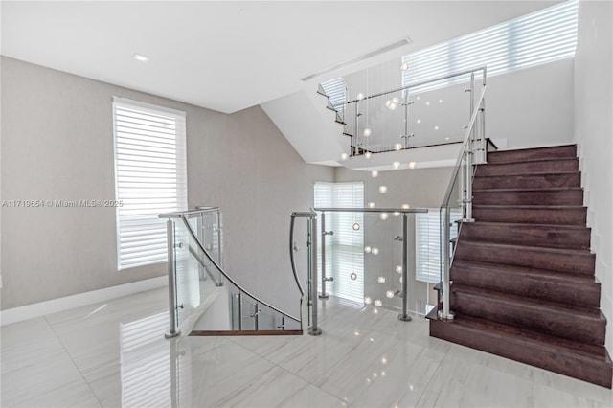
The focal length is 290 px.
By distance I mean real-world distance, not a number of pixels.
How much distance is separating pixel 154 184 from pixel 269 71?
2148mm

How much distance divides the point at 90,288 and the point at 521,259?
14.8 ft

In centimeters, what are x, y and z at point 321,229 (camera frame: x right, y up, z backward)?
(16, -28, -315)

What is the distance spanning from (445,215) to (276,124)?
4120mm

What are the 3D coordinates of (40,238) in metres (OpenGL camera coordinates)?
(-2.80, -0.36, -3.06)

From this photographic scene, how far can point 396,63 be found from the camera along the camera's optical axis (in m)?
6.11

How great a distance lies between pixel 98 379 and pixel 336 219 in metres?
2.33

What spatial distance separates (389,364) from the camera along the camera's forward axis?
6.65ft

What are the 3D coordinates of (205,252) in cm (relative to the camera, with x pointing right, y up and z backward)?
(-104, -50, -298)

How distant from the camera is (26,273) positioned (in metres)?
2.97

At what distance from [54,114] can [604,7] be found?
16.4ft

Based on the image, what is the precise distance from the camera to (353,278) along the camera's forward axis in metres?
3.12

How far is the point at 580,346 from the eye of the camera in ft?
6.29

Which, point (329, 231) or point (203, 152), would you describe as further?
point (203, 152)

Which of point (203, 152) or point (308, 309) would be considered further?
point (203, 152)

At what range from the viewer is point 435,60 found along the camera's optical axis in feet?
18.8

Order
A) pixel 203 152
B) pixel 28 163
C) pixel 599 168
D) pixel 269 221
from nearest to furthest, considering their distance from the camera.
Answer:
pixel 599 168 < pixel 28 163 < pixel 203 152 < pixel 269 221

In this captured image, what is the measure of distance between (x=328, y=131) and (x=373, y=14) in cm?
282

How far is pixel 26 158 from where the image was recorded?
9.71 ft

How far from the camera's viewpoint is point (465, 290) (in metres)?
2.50

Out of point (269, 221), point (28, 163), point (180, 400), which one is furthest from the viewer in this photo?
point (269, 221)

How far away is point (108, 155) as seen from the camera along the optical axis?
352 cm

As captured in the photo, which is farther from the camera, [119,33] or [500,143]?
[500,143]
